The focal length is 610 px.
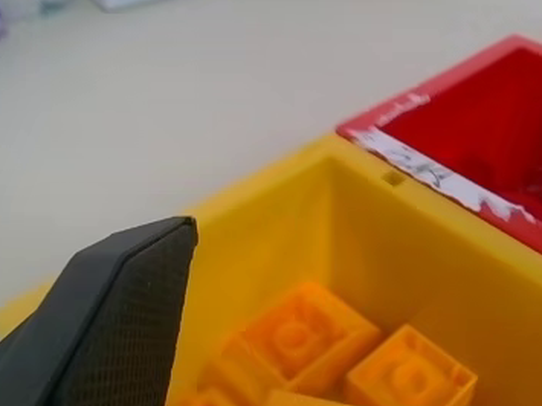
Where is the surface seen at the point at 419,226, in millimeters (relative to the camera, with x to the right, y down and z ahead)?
(48, 8, 192)

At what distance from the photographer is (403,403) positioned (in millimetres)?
192

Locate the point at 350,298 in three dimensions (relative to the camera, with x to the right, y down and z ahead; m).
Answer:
(0.031, 0.037, 0.234)

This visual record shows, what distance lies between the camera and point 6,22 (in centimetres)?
48.6

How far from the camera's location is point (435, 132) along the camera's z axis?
0.25 metres

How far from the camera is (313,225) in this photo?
8.73 inches

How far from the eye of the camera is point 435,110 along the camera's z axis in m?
0.24

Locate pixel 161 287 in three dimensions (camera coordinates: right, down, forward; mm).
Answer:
(-15, 12, 89)

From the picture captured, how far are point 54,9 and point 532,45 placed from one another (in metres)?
0.39

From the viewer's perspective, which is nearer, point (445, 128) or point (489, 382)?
point (489, 382)

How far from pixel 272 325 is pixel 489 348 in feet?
0.25

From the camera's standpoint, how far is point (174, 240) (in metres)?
0.10

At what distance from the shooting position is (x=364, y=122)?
0.737 ft

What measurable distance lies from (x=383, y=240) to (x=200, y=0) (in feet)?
1.22

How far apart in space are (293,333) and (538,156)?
0.508ft

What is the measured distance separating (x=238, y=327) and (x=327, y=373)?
3.5cm

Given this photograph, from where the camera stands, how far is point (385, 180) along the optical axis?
0.656ft

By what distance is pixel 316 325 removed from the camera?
0.721 feet

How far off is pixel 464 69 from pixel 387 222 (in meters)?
0.09
